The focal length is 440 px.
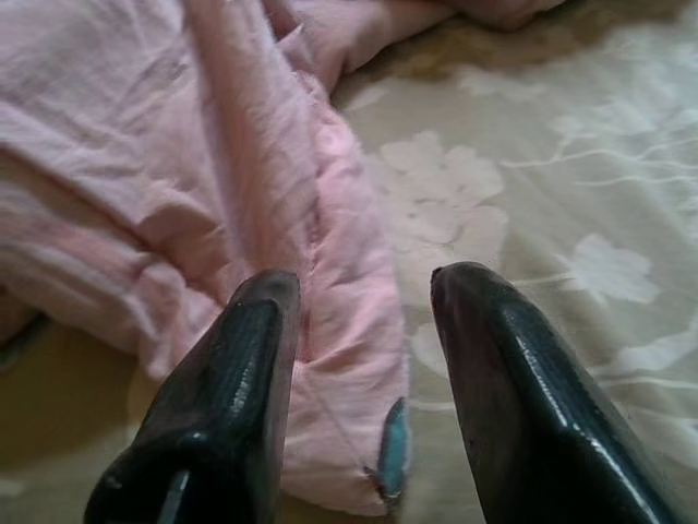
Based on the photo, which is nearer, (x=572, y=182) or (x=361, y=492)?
(x=361, y=492)

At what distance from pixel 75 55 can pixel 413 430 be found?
218mm

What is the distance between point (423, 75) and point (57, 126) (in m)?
0.235

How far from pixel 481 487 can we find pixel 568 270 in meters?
0.185

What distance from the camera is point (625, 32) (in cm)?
34.6

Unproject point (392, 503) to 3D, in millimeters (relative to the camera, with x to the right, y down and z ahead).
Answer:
(19, 101, 177)

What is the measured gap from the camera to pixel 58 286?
0.169 m

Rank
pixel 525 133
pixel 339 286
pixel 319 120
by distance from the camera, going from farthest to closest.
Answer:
pixel 525 133 > pixel 319 120 > pixel 339 286

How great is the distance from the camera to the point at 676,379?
205 millimetres

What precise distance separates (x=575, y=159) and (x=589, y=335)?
0.121 metres

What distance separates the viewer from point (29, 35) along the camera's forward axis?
7.03 inches

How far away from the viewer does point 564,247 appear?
242 mm

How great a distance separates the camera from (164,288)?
0.186 metres

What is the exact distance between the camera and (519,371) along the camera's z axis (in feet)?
0.201

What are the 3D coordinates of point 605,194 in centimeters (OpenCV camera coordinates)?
(15.9, -3.7, 26.3)

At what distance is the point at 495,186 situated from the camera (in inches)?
10.36

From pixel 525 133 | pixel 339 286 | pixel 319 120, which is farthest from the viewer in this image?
pixel 525 133

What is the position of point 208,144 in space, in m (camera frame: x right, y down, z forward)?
(-0.065, -0.053, 0.209)

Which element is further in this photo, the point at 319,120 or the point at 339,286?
the point at 319,120

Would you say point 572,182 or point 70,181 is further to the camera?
point 572,182

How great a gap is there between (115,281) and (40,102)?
0.076 metres

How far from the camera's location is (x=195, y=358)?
0.211 ft

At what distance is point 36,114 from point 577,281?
0.260 metres
